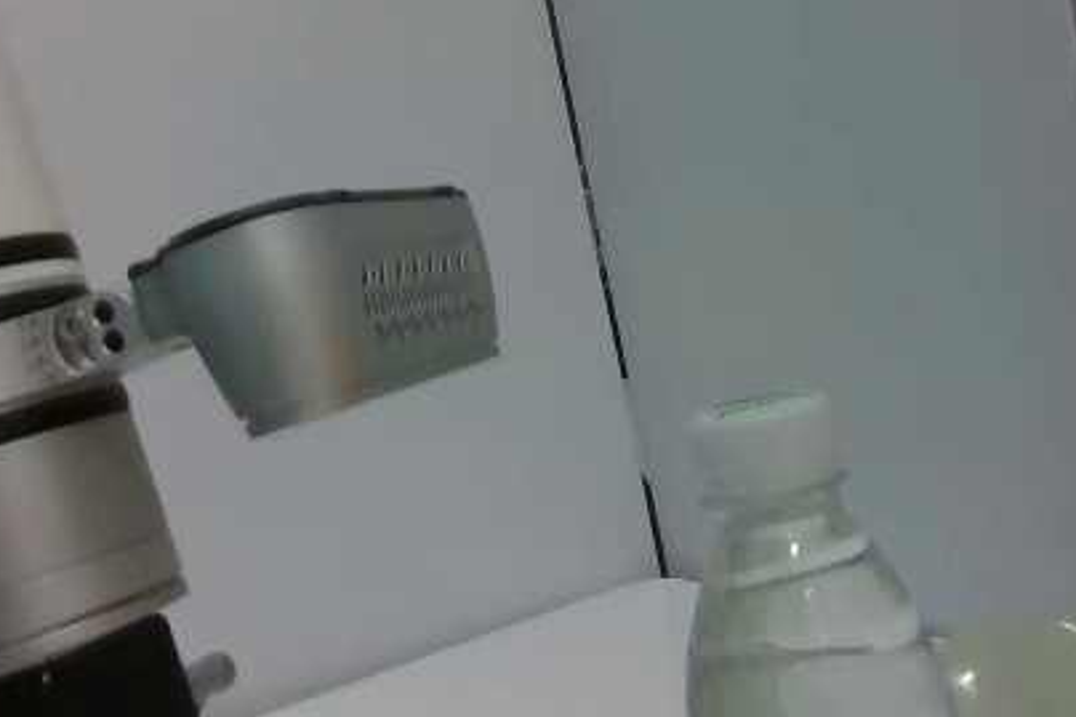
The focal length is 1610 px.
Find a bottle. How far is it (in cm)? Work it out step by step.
Position in the image: (816, 707)
Edges: (689, 673), (925, 634)
Apparent size = √((925 - 689)² + (673 - 634)²) = 239 px
Real size ≈ 5.2 cm
Depth = focal length × real size / apparent size = 1610 × 5.2 / 239 = 35.0 cm
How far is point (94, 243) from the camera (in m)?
0.805
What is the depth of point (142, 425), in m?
0.815
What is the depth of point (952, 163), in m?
0.661
